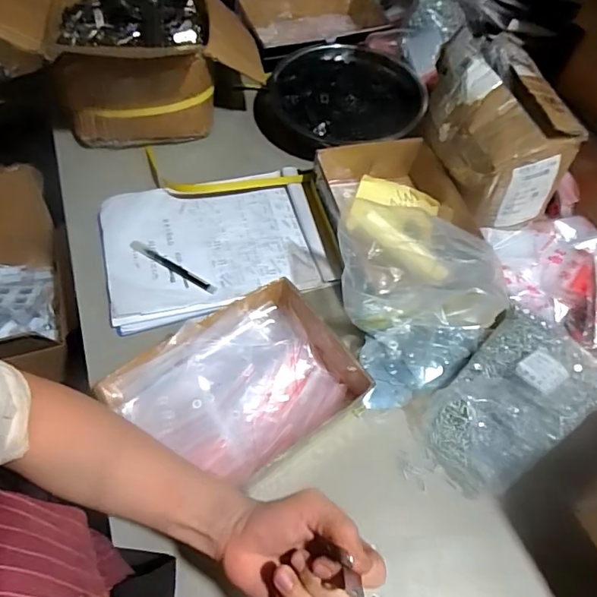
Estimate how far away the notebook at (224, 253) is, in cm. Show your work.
Opposite edges: (109, 308), (333, 252)
True size: about 32.5 cm
Size in the image = sqrt((333 - 109)^2 + (308 - 252)^2) = 231 px
Focal length: about 490 px
Distance from the camera = focal length * true size / size in the image = 490 * 32.5 / 231 = 68.9 cm
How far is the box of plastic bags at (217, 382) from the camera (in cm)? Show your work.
Opposite edges: (156, 439), (320, 317)
True size: about 23.2 cm
Size in the image = sqrt((320 - 156)^2 + (439 - 317)^2) = 204 px
Distance from the camera = focal length * true size / size in the image = 490 * 23.2 / 204 = 55.7 cm
